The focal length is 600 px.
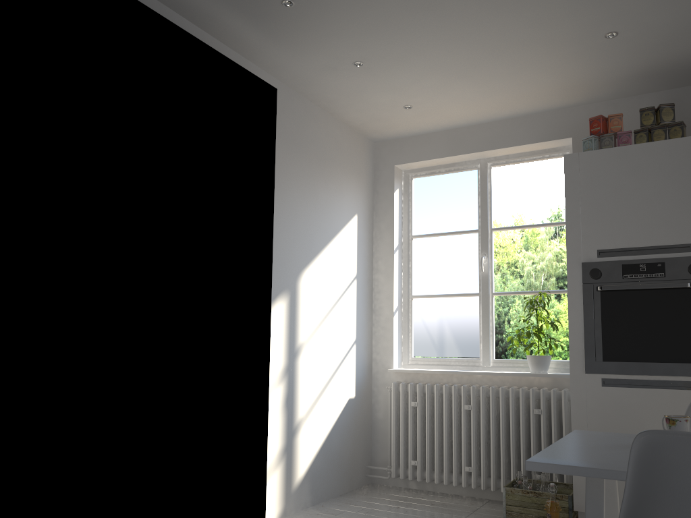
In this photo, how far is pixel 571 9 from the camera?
2.81 meters

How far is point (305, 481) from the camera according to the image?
12.0 ft

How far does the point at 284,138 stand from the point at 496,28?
1.35 m

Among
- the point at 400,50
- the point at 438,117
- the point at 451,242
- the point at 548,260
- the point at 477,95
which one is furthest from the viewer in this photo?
the point at 548,260

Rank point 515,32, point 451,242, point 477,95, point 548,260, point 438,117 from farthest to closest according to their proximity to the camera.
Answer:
point 548,260
point 451,242
point 438,117
point 477,95
point 515,32

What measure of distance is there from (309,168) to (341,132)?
0.54m

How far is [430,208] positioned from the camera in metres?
4.57

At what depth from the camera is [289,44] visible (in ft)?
10.4

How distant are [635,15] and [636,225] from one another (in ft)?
3.42

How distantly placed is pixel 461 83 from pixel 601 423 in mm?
2108

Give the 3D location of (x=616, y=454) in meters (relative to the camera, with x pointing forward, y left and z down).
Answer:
(1.79, -0.81, 0.52)

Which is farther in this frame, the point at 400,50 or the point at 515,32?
the point at 400,50

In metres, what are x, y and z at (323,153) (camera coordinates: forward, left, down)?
(4.01, 0.15, -0.86)

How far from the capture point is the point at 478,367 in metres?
4.23

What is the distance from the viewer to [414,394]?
164 inches

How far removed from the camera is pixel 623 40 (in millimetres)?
3085

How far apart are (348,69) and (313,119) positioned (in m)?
0.55

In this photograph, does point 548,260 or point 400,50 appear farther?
point 548,260

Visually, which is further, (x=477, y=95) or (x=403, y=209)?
(x=403, y=209)

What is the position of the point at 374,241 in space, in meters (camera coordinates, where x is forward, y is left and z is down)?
(4.57, -0.22, -0.31)

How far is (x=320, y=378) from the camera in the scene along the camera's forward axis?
12.6ft

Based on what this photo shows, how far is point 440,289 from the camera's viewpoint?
4.47 metres

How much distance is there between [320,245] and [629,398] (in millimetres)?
2021
